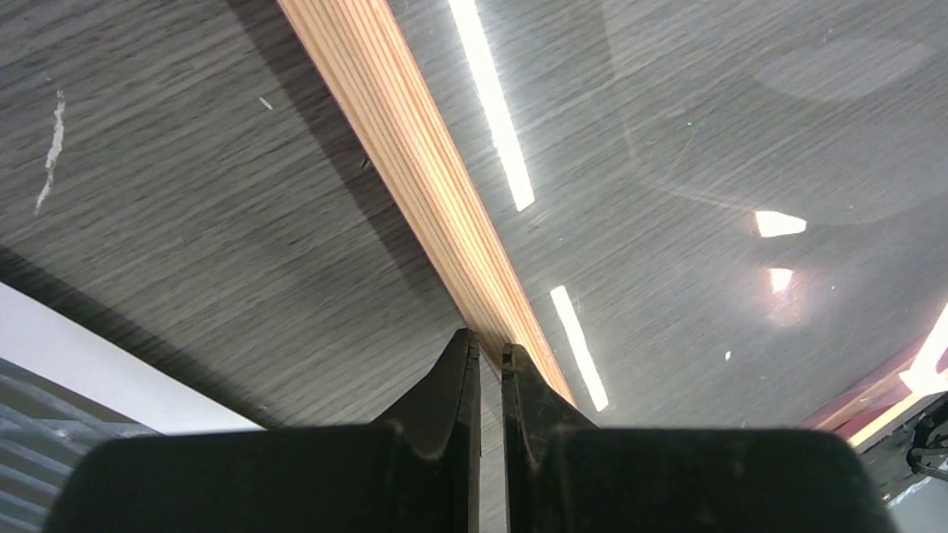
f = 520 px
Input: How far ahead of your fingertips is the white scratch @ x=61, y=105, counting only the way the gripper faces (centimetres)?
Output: 1.0 cm.
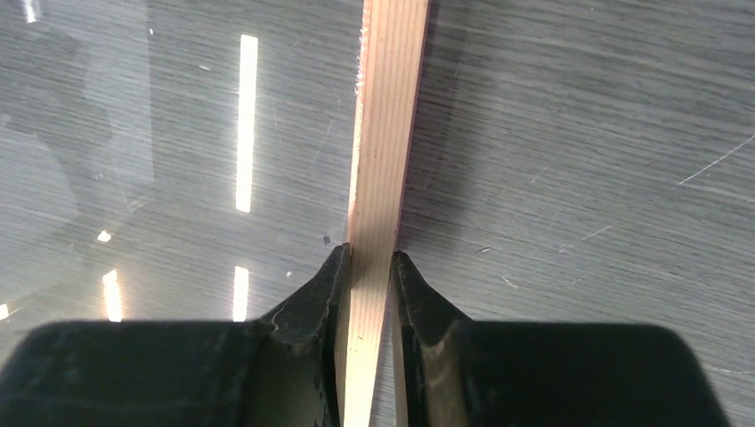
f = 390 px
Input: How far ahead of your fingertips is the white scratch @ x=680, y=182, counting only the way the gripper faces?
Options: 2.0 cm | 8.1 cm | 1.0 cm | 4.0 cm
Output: 1.0 cm
